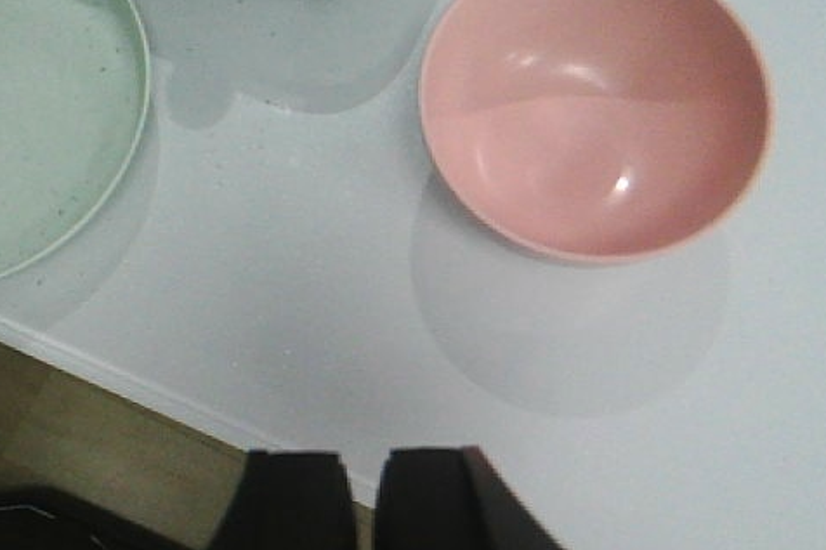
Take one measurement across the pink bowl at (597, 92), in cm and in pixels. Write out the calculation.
Real size ≈ 13.6 cm
Edge pixels: (420, 104), (767, 104)
Size in pixels = 767 − 420 = 347 px
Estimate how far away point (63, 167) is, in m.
0.375
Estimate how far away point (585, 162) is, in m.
0.370
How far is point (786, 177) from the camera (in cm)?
38.0
